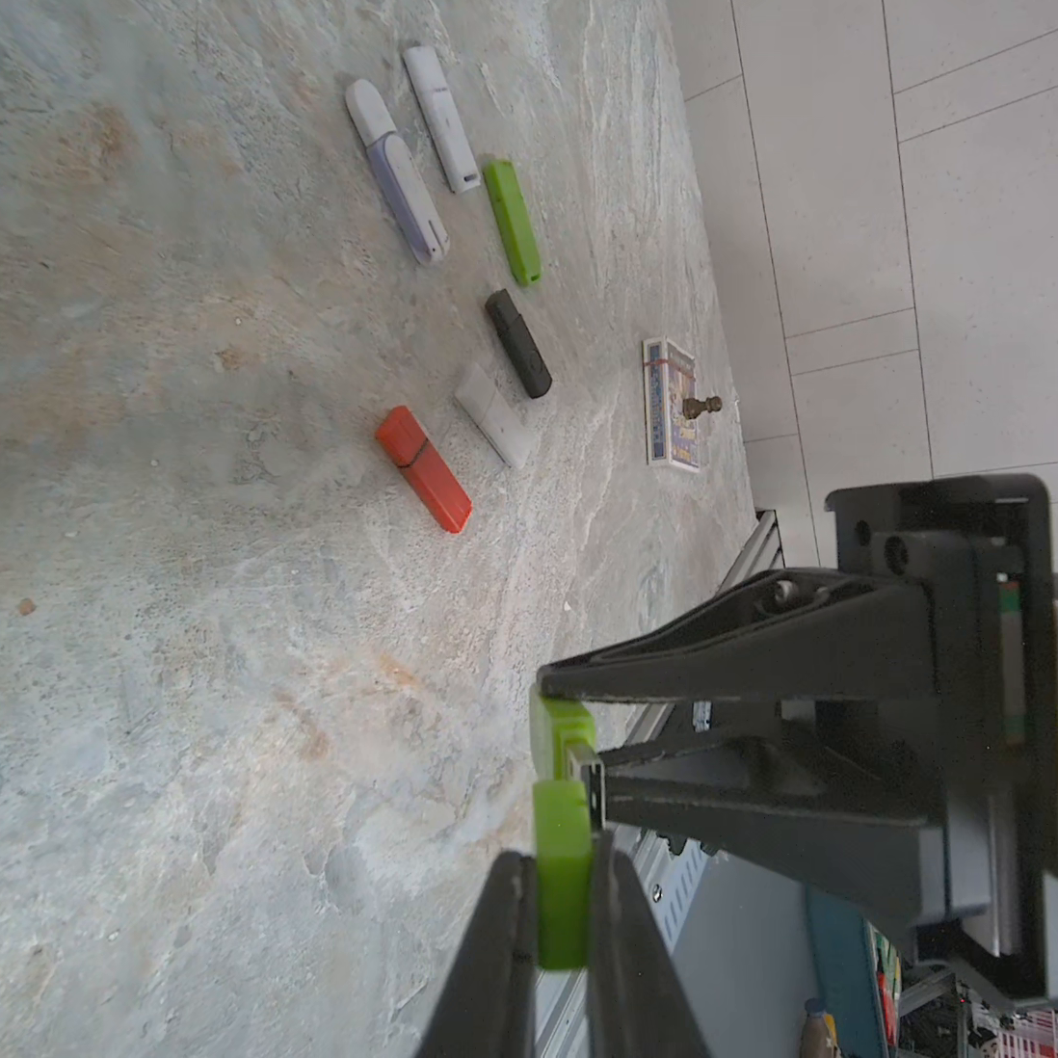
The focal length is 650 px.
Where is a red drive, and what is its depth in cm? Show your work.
Position in the image: (413, 453)
Edges: (387, 416), (464, 524)
Size in pixels = √((464 - 387)² + (524 - 416)²) = 133 px
Physical size ≈ 5.4 cm
Distance from the camera = focal length · physical size / size in pixels = 650 · 5.4 / 133 = 26.4 cm
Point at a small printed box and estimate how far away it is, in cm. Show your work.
Position in the image: (664, 361)
Edges: (667, 340), (674, 466)
Size in pixels = √((674 - 667)² + (466 - 340)²) = 126 px
Physical size ≈ 8.5 cm
Distance from the camera = focal length · physical size / size in pixels = 650 · 8.5 / 126 = 43.8 cm
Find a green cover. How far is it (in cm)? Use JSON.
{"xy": [561, 810], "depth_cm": 9.7}
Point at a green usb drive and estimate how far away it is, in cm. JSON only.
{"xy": [503, 180], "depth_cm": 31.8}
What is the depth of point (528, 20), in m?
0.36
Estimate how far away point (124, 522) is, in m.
0.17
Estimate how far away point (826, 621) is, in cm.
13.5
